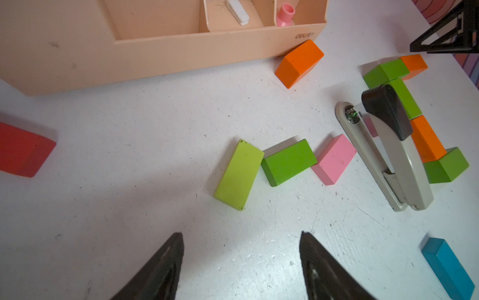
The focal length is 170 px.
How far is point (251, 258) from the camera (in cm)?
15.4
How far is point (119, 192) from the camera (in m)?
0.14
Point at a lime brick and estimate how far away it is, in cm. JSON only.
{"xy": [239, 174], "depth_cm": 16.0}
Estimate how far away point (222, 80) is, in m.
0.20
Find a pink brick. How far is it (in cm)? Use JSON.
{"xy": [334, 159], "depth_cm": 19.5}
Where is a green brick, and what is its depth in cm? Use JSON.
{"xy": [288, 162], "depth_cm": 17.8}
